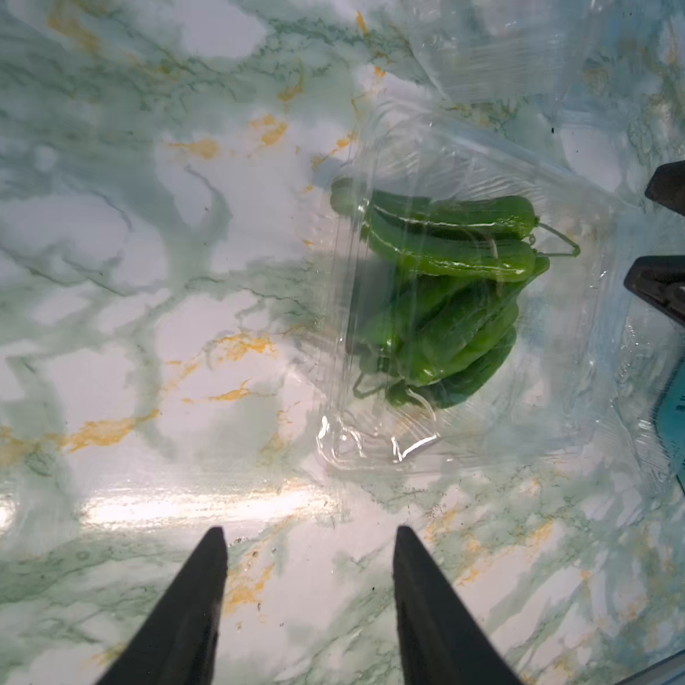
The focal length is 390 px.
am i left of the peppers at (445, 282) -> Yep
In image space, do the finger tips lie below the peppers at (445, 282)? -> Yep
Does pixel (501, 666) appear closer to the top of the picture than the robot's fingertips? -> Nope
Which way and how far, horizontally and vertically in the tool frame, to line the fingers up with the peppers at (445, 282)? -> Right by 0.070m and up by 0.020m
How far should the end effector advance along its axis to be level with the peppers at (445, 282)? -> 0.117m
